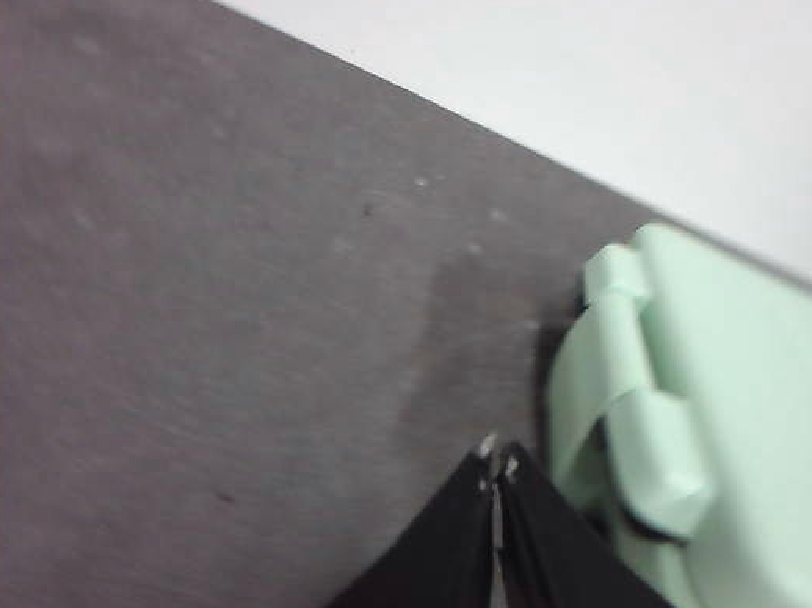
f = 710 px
In the gripper's forward direction, the gap from the tips to the flat griddle at 770,470 measures 0.102m.
Measured sideways from the fingers, the position of the flat griddle at 770,470 is 0.092m right.
To point right at the flat griddle at 770,470, the image-frame shift for the gripper is down.
